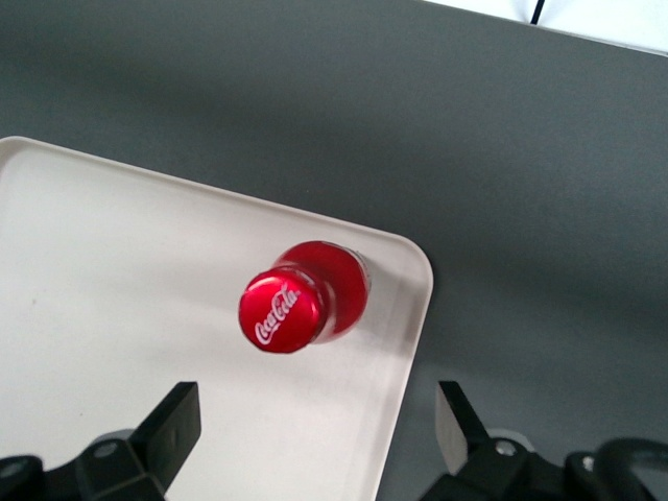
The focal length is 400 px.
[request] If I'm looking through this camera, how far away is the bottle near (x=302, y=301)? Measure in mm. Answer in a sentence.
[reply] In this image, the depth of the bottle near (x=302, y=301) is roughly 176 millimetres.
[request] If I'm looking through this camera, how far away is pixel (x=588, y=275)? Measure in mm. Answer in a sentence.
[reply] In this image, the depth of pixel (x=588, y=275) is roughly 305 millimetres.
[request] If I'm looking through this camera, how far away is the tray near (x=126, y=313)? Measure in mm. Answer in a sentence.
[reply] In this image, the depth of the tray near (x=126, y=313) is roughly 326 millimetres.
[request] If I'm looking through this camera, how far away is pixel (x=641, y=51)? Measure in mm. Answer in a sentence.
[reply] In this image, the depth of pixel (x=641, y=51) is roughly 305 millimetres.
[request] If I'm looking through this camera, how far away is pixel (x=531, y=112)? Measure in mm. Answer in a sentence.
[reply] In this image, the depth of pixel (x=531, y=112) is roughly 309 millimetres.
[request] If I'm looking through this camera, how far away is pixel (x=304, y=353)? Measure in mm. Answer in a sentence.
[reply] In this image, the depth of pixel (x=304, y=353) is roughly 317 millimetres.
